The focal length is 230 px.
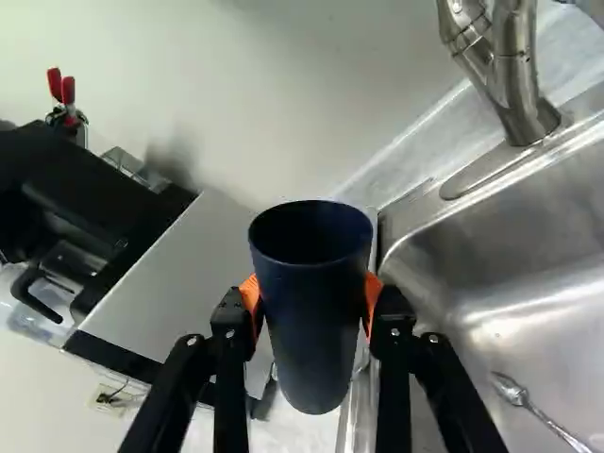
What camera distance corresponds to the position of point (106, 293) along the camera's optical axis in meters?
0.342

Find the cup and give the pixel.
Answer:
(313,321)

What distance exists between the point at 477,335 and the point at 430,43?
472 millimetres

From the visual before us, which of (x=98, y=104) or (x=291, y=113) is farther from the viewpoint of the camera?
(x=98, y=104)

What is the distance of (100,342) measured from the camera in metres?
0.295

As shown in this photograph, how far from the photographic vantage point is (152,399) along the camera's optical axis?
9.1 cm

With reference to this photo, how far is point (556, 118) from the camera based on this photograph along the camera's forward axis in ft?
0.818

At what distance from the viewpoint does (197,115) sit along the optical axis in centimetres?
48.4

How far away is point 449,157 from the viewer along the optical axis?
39.6 cm

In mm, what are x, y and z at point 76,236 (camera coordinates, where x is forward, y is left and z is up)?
(400, 425, -4)

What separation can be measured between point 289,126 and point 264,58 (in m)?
0.116

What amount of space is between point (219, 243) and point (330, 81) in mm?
368

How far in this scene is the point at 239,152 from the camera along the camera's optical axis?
0.524 metres

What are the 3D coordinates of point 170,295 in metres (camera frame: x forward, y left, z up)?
(0.371, 0.232, -0.102)

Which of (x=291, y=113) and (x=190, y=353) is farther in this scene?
(x=291, y=113)

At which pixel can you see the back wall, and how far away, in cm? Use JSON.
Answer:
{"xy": [282, 105], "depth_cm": 43.1}

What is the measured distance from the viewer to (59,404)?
0.660 metres

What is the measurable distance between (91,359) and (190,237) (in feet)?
0.733

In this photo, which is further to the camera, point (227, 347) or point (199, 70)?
point (199, 70)
